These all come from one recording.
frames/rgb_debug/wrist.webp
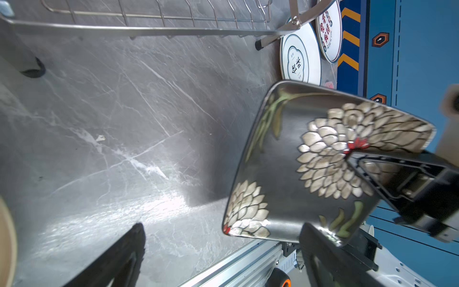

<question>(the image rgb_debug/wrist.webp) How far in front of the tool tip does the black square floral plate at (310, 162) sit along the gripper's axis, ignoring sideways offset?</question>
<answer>9.7 cm more.</answer>
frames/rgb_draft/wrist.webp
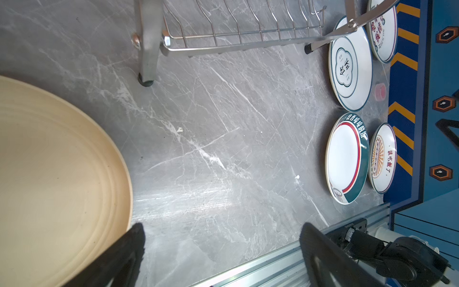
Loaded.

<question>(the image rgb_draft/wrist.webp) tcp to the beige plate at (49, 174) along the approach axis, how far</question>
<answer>That'd be 6.0 cm.</answer>
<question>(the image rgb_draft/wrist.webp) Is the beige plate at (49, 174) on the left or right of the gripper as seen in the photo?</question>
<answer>I'm going with left.</answer>
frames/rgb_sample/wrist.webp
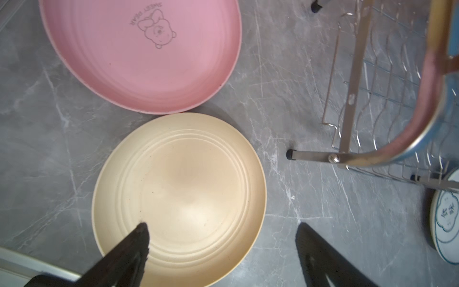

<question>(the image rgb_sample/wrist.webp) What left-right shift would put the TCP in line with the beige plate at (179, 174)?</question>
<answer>Roughly 5.6 cm left for the beige plate at (179, 174).</answer>
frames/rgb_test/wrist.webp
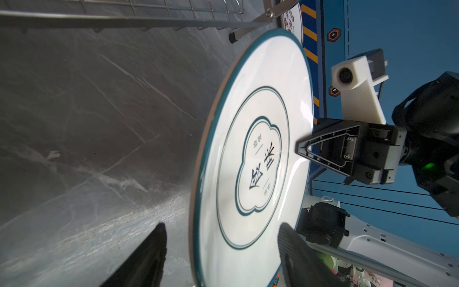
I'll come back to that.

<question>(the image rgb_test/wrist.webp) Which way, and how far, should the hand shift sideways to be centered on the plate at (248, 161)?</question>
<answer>Just about 2.0 cm right.</answer>
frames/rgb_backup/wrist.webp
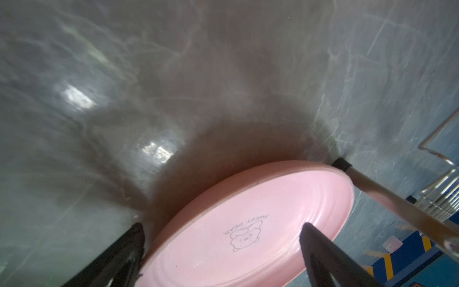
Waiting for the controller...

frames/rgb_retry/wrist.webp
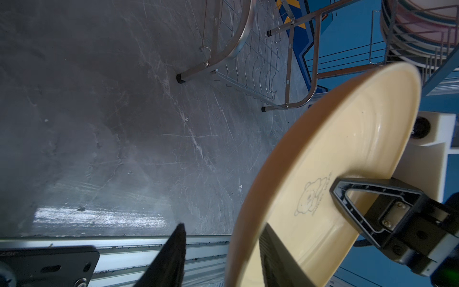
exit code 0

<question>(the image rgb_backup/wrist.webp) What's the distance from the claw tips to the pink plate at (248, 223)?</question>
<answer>5.7 cm away.</answer>
